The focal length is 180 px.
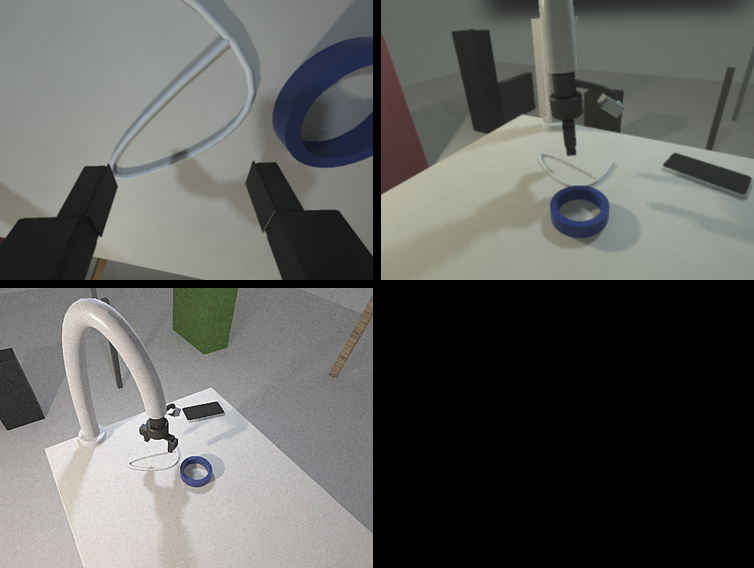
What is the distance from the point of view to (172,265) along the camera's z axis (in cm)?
32.6

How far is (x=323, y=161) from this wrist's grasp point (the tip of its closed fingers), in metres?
0.135

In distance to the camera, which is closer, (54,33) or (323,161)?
(54,33)

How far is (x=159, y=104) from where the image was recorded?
144 millimetres

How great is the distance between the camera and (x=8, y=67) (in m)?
0.131

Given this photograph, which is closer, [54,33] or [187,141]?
[54,33]

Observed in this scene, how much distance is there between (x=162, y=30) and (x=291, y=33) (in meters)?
0.087

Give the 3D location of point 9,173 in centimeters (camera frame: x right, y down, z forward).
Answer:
(-18.6, 3.5, 19.0)

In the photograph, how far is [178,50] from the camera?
12.7cm

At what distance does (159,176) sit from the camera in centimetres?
19.6

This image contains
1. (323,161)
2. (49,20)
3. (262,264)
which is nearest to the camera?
(49,20)

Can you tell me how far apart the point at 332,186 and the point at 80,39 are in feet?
0.935

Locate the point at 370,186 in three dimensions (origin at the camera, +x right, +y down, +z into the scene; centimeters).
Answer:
(21.6, 5.4, 21.2)

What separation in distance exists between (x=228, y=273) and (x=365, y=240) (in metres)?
0.235

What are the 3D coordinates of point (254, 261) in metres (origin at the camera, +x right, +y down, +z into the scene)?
(0.121, 0.216, 0.322)

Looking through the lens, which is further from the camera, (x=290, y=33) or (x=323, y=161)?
(x=323, y=161)

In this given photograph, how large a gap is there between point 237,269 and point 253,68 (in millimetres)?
364

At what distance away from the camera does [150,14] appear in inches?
4.51

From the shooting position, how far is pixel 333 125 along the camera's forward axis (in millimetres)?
164

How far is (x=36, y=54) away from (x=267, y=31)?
0.524 ft

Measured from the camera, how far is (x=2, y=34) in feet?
0.392

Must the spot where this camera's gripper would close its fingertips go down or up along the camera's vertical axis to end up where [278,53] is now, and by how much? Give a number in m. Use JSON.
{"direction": "up", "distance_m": 0.080}

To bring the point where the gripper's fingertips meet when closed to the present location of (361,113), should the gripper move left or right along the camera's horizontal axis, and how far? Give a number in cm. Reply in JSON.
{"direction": "right", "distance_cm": 15.5}

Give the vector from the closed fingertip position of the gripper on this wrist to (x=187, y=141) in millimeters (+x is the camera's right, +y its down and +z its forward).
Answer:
(3, -16, 75)

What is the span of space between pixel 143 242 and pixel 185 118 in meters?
0.223

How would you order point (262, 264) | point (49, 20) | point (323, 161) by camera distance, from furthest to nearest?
point (262, 264) > point (323, 161) > point (49, 20)

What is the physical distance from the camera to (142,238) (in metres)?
0.270
